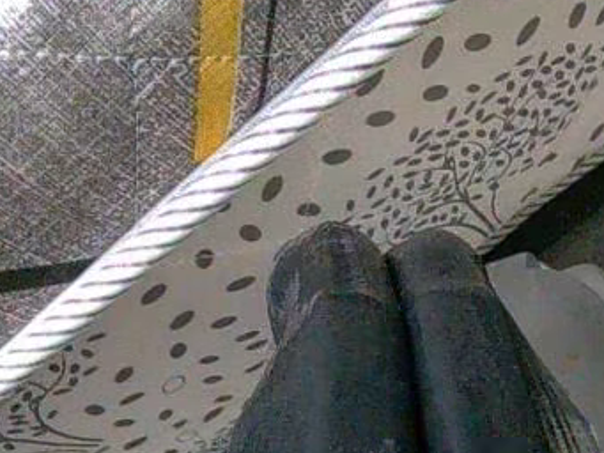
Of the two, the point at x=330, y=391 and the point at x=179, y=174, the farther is the point at x=179, y=174.
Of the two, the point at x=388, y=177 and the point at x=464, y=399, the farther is the point at x=388, y=177.
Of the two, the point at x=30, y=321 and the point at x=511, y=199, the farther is the point at x=511, y=199.
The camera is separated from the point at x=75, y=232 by 17.4 centimeters.
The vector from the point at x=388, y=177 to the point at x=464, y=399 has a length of 14.8 centimeters.
